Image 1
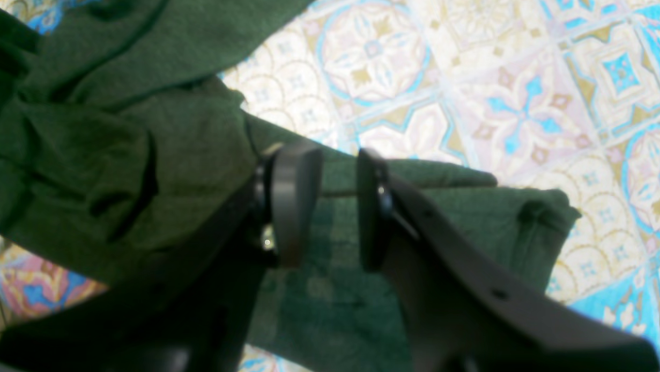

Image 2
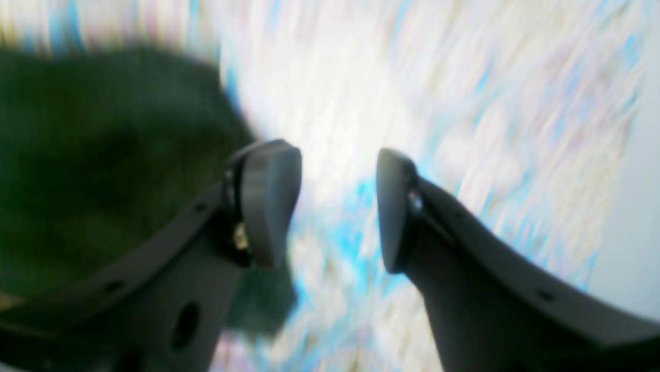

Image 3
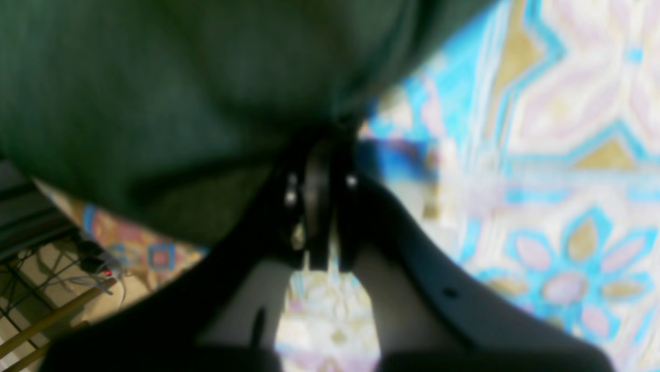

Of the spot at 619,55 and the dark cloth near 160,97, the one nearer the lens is the spot at 619,55.
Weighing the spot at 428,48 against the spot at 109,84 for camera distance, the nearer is the spot at 428,48.
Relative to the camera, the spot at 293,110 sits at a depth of 4.5 inches.
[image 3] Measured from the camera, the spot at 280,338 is 5.9 inches away.
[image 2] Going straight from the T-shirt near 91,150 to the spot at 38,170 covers 1.2 inches.
